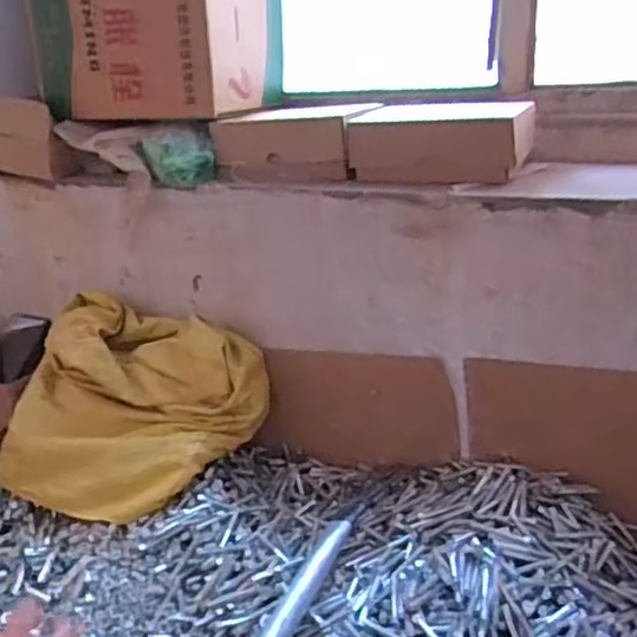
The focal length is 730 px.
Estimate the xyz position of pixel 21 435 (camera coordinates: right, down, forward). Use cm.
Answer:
(-36.8, 14.5, 89.7)

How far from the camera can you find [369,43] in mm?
950

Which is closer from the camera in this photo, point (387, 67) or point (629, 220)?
point (629, 220)

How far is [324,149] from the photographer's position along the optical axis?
81.6 cm

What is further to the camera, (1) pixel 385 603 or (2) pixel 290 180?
(2) pixel 290 180

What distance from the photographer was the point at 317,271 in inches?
33.09

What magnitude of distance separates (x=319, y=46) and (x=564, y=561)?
0.698 metres

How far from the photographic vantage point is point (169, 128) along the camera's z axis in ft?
2.869

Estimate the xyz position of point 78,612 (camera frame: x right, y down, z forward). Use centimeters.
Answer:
(-25.0, 30.7, 75.5)

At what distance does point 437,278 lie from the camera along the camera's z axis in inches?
30.46

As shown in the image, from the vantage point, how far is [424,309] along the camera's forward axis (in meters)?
0.787

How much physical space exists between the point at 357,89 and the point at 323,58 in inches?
2.43

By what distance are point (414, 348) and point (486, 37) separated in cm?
38.9

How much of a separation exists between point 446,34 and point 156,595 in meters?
0.730

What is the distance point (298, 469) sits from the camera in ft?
2.968

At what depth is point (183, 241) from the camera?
89.8 cm

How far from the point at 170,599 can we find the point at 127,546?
8.8 cm

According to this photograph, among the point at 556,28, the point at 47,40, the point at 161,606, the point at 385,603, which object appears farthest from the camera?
the point at 556,28

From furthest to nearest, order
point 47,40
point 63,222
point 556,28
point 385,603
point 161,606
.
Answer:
point 556,28 > point 63,222 > point 47,40 > point 161,606 > point 385,603

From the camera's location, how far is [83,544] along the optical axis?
821 millimetres

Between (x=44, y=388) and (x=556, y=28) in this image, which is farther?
(x=556, y=28)

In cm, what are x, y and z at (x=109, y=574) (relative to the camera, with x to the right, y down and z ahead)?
(-22.3, 27.3, 77.3)

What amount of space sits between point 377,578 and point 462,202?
0.377 metres
